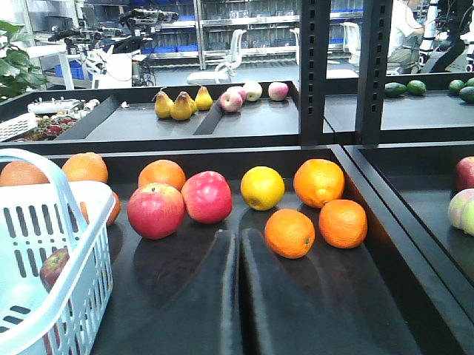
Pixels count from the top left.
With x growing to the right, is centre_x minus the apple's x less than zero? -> no
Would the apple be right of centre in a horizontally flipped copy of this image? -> yes
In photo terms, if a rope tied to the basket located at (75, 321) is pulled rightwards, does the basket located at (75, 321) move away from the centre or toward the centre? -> toward the centre
